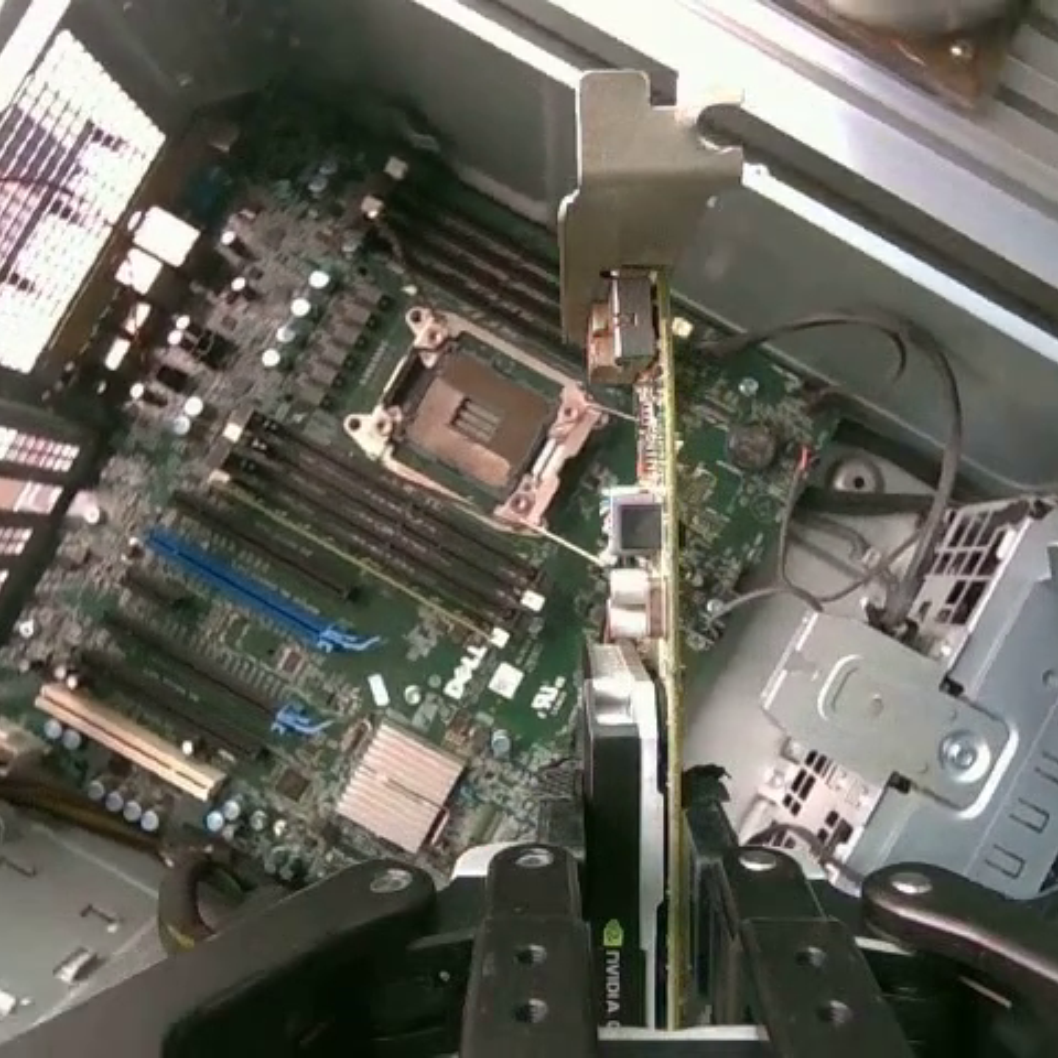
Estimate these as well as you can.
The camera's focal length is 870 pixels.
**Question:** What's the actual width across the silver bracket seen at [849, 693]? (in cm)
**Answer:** 4.8

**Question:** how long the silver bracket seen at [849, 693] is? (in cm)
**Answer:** 8.7

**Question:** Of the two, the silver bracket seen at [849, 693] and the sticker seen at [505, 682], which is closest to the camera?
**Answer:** silver bracket

